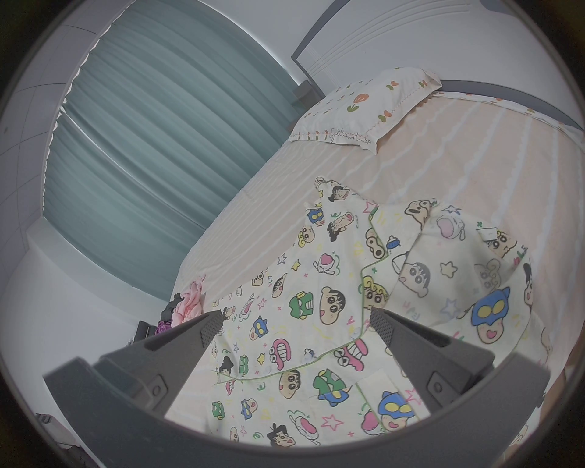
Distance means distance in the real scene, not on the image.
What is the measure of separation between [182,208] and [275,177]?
1.215 m

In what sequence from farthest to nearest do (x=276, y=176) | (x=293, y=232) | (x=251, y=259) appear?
(x=276, y=176)
(x=251, y=259)
(x=293, y=232)

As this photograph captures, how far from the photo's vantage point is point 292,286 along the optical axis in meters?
0.290

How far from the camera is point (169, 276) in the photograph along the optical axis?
5.810ft

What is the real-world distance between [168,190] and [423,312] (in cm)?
182.8

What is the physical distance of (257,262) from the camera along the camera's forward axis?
0.430m

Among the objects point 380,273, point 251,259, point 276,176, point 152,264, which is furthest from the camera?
point 152,264

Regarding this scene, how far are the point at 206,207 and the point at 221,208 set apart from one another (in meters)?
0.154

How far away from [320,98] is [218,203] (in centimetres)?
130.2

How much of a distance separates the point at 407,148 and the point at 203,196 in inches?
62.69

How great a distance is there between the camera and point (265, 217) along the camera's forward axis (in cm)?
55.7

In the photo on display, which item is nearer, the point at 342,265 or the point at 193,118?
the point at 342,265

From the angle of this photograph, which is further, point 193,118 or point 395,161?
point 193,118

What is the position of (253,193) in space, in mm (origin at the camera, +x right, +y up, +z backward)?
(-223, 230, -869)

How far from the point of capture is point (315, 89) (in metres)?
0.896

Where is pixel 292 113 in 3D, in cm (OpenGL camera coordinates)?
(0.4, 111.1, -124.3)

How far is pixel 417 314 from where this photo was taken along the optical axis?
0.135 metres

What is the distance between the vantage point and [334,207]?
11.94 inches

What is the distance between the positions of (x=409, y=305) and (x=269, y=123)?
1574mm

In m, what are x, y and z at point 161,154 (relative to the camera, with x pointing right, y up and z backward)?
(-1.190, 0.721, -1.068)

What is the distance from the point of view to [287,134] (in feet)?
4.384

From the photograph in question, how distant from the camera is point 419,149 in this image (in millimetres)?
249
